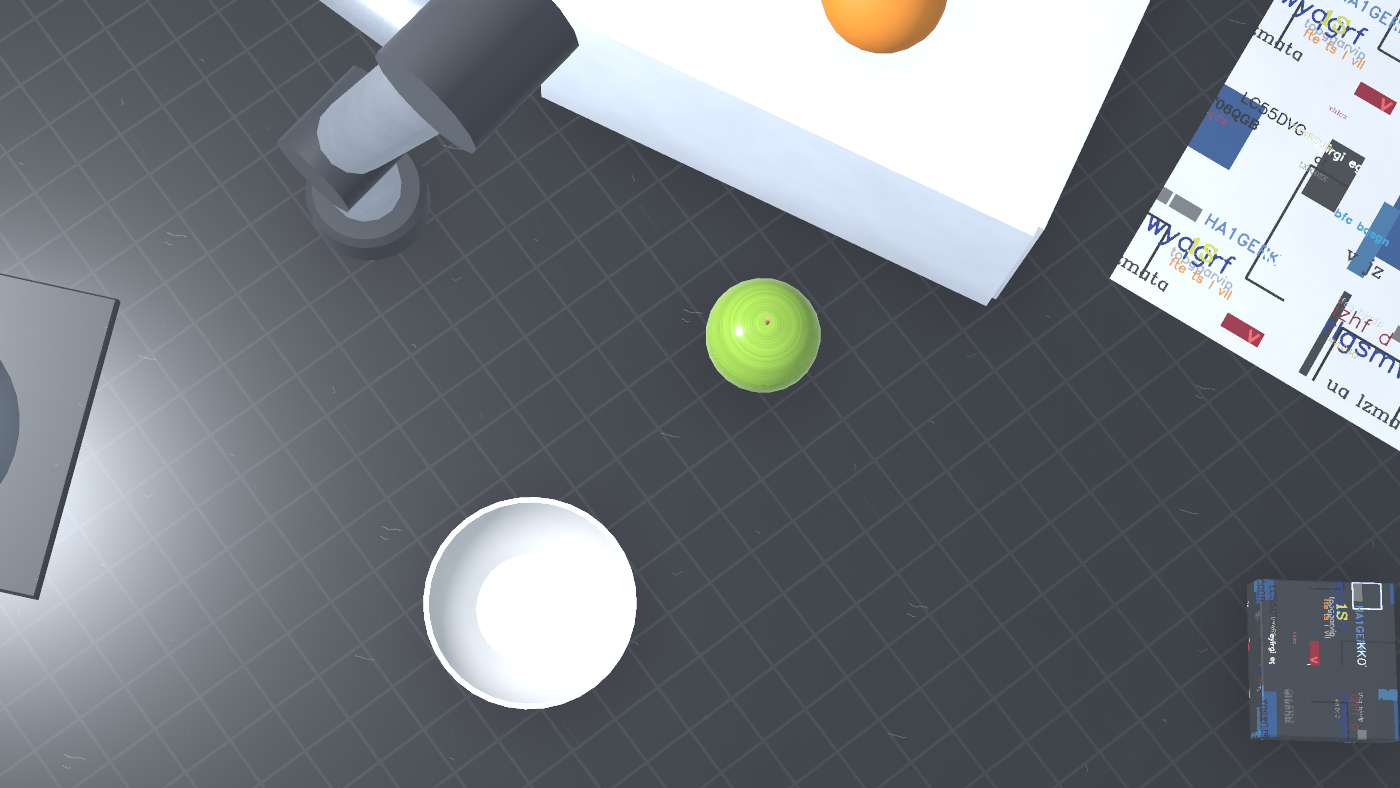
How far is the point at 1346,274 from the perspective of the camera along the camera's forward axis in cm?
139.5

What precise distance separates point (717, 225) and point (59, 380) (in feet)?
1.416

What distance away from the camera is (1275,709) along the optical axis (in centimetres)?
131.2

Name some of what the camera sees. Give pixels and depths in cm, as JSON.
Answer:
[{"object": "bowl", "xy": [529, 603], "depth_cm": 132.8}]

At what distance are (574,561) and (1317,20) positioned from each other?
558mm

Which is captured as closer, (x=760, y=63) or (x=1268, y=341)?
(x=760, y=63)

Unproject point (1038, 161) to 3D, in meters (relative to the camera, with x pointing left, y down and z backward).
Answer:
(-0.179, -0.123, -1.242)

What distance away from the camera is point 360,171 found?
4.010 ft

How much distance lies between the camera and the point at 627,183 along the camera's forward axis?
1386 mm

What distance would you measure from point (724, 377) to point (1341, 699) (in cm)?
38.9

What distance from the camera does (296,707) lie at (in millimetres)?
1314

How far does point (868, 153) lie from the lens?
1.238 metres

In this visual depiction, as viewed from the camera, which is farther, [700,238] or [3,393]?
[700,238]

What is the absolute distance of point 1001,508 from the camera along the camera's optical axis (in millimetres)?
1356

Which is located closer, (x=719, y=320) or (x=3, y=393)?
(x=3, y=393)

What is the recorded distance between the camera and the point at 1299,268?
139.4 cm

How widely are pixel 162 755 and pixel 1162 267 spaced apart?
64.0 cm

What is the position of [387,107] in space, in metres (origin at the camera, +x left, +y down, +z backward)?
(0.134, -0.123, -1.008)
